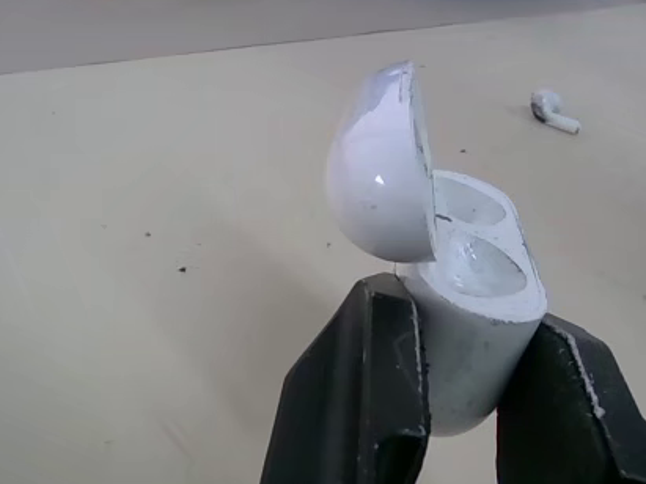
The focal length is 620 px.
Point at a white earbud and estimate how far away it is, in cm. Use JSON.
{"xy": [547, 104], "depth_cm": 31.9}
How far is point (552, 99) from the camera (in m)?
0.324
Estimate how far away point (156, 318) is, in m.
0.166
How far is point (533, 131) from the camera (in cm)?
30.7
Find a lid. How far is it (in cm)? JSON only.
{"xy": [379, 184], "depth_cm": 7.0}
